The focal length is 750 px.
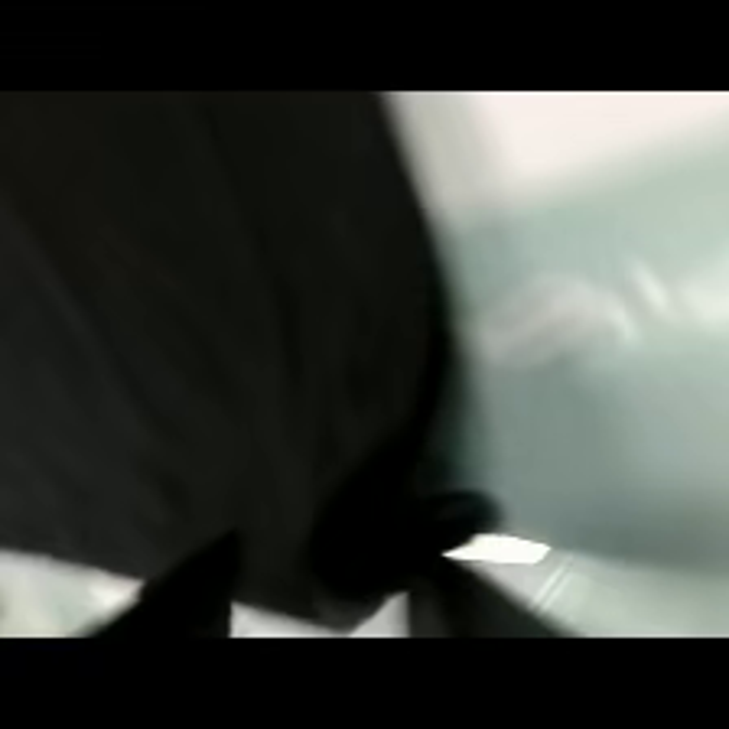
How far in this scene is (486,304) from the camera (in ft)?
0.437

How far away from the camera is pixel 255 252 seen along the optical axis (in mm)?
164

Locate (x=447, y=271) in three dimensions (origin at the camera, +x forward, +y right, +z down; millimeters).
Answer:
(135, 24, -24)

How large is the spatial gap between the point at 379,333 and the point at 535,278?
3.7 centimetres

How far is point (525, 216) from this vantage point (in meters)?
0.121

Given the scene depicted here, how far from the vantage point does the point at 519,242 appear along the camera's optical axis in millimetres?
124

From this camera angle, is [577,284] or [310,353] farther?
[310,353]

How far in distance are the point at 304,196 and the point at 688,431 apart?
82 mm

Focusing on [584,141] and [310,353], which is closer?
[584,141]

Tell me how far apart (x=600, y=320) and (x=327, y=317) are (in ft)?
0.190

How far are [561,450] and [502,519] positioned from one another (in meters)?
0.024

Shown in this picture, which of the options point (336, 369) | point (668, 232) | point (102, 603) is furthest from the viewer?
point (102, 603)

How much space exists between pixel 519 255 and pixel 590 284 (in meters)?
0.013

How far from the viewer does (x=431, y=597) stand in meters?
0.163

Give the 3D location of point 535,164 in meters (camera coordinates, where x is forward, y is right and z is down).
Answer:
(0.116, 0.034, -0.038)

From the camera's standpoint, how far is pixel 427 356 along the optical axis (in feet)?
0.482

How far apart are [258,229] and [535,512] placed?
8.2 cm

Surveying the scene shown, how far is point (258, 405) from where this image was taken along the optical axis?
0.621ft

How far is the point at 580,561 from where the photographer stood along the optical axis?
0.150m

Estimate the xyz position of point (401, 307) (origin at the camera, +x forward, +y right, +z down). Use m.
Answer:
(0.145, 0.017, -0.019)

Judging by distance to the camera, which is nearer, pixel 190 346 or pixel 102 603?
pixel 190 346

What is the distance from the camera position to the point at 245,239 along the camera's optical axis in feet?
0.538

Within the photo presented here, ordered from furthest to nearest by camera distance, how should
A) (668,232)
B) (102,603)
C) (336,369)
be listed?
(102,603) → (336,369) → (668,232)
